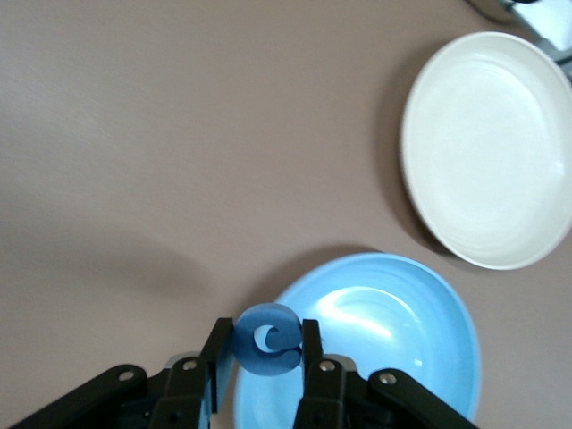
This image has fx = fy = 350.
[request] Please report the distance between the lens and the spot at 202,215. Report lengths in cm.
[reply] 24.1 cm
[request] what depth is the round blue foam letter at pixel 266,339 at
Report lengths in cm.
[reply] 14.8 cm
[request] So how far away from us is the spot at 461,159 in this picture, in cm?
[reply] 30.4 cm
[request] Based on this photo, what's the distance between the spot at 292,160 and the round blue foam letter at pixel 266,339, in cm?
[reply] 14.8 cm
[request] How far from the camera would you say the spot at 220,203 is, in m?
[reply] 0.244 m
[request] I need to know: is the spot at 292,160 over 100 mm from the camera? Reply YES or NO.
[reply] YES
